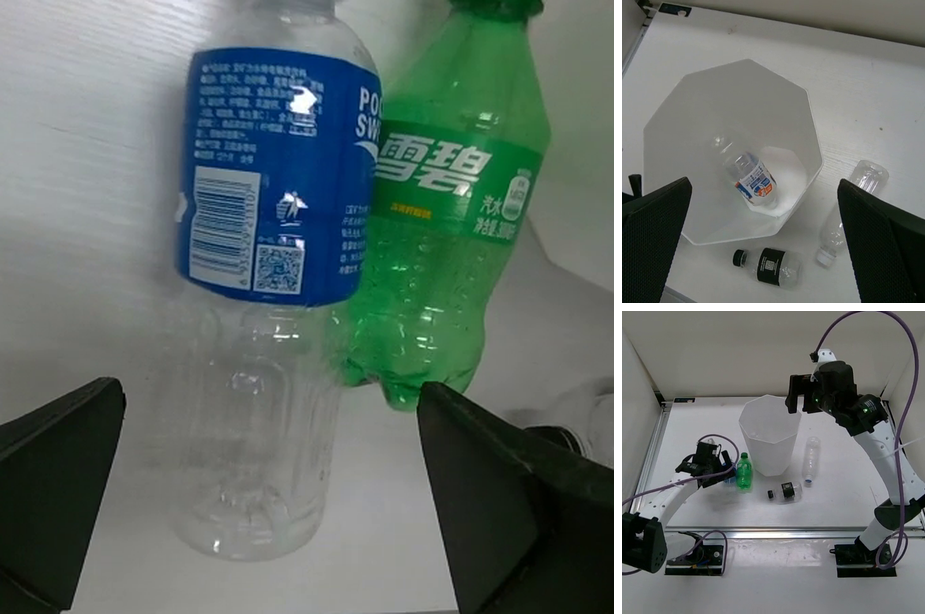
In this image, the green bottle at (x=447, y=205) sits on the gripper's right.
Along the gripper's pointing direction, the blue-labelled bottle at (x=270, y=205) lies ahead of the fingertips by 3.8 cm.
